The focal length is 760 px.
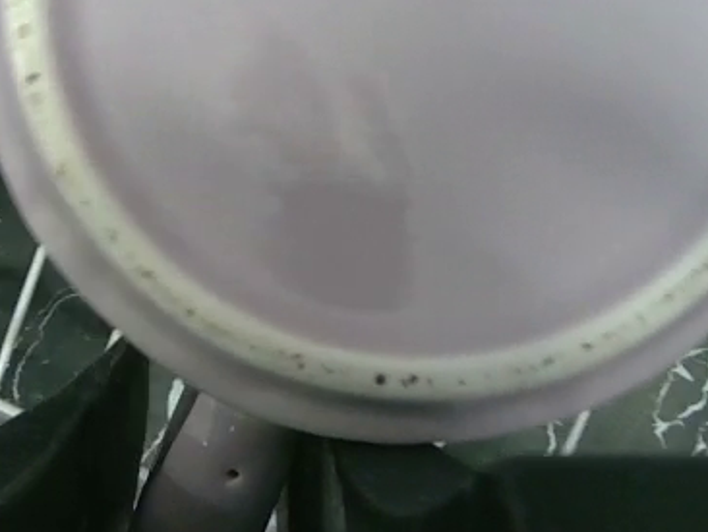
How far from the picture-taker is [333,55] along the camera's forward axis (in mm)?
83

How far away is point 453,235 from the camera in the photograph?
85 millimetres

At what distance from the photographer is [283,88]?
0.08 meters

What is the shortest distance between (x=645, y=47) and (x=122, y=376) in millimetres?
82

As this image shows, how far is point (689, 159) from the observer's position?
8.6 centimetres

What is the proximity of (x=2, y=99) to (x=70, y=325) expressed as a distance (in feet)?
0.52

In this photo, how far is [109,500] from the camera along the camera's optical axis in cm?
9.0

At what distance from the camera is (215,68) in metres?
0.08

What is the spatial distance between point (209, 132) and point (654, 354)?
55 mm

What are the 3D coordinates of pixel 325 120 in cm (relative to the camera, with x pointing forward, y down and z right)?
(8.3, -1.6, -0.3)

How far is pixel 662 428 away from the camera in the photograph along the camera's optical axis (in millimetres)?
215

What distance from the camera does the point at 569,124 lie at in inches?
3.34

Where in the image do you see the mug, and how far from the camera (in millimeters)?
(405, 82), 84 millimeters

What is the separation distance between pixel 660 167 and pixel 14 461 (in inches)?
3.00

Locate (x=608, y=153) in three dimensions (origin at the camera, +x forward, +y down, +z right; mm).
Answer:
(85, -12, 27)
